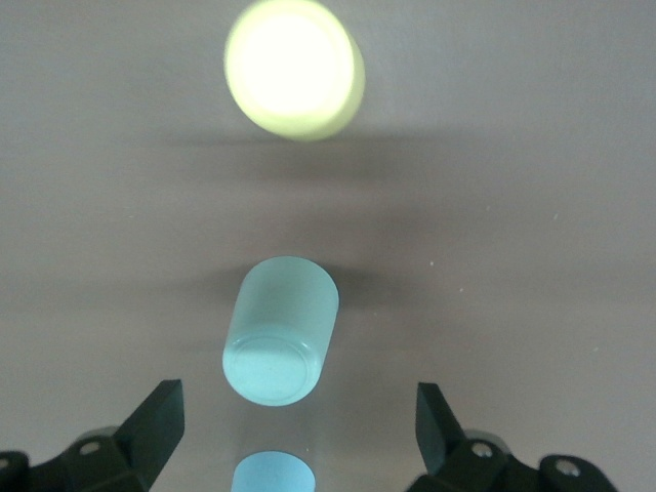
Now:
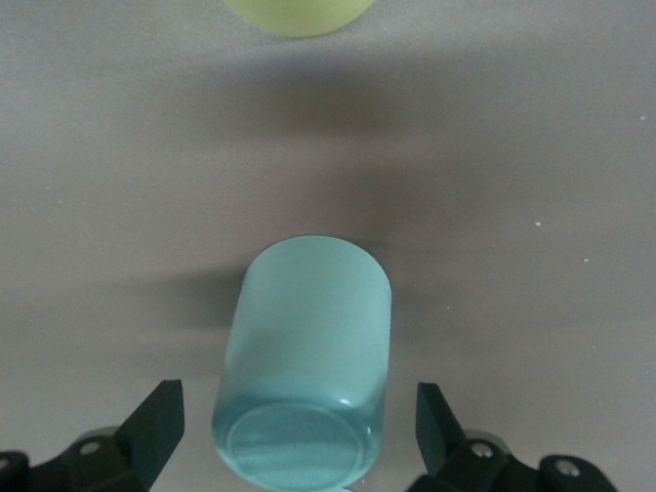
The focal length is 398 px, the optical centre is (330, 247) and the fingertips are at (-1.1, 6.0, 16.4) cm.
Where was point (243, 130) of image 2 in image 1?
[253, 184]
